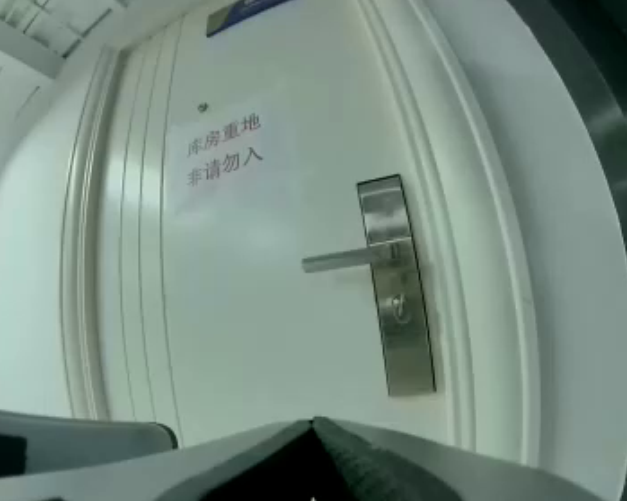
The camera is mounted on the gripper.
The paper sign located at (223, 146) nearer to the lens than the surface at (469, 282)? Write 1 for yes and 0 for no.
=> 0
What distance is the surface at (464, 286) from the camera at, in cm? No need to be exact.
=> 33 cm
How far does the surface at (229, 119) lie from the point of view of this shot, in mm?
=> 580 mm
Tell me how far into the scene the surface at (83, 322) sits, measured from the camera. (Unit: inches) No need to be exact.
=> 23 in
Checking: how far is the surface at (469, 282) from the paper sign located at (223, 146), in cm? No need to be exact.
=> 53 cm
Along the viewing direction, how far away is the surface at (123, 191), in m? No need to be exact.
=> 0.66 m
